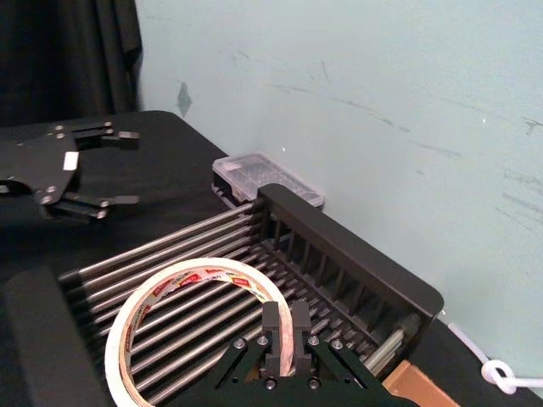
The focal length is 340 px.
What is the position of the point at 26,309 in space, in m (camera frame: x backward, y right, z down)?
(-0.224, -0.167, 0.068)

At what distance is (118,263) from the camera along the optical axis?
0.29 meters

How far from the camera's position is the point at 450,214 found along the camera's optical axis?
329 mm

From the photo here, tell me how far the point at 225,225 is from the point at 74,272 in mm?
150

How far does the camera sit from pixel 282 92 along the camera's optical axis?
476 millimetres

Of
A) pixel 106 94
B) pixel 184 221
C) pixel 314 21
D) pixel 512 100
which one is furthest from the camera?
pixel 106 94

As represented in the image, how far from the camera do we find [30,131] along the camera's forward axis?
651 mm

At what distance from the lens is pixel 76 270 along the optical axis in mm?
268

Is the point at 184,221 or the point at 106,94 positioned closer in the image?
the point at 184,221

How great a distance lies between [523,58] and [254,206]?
0.27 metres

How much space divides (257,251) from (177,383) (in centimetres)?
17.5

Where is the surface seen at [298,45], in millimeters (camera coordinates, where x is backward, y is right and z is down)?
(-427, 32, -210)

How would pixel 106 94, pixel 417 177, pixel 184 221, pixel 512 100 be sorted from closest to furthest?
pixel 512 100, pixel 417 177, pixel 184 221, pixel 106 94

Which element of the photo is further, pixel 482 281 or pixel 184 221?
pixel 184 221

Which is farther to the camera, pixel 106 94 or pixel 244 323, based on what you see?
pixel 106 94

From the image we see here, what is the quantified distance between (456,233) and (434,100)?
131 mm

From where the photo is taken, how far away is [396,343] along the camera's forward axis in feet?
0.81

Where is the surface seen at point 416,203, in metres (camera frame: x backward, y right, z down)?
(-0.356, 0.153, -0.006)

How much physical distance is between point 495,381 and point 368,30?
1.196ft

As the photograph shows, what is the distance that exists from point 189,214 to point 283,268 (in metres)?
0.17

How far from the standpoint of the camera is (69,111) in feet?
3.12

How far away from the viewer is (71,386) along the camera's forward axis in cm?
18.7

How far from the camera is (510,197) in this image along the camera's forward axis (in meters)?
0.28
